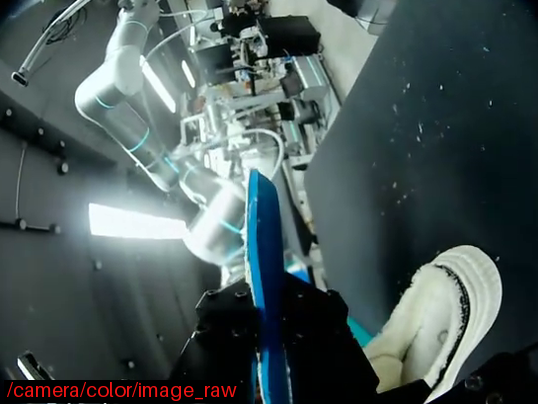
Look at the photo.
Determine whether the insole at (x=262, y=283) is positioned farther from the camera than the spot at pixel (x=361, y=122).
No
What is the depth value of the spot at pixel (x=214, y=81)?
196 cm
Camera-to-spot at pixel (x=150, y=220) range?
243 cm
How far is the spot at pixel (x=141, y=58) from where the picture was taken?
36 cm
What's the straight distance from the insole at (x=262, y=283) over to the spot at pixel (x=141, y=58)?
59 cm
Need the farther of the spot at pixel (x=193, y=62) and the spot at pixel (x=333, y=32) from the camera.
The spot at pixel (x=193, y=62)
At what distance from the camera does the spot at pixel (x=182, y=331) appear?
333 cm
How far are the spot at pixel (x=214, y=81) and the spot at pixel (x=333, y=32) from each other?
136 cm
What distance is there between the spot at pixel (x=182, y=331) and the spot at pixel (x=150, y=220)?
251 cm
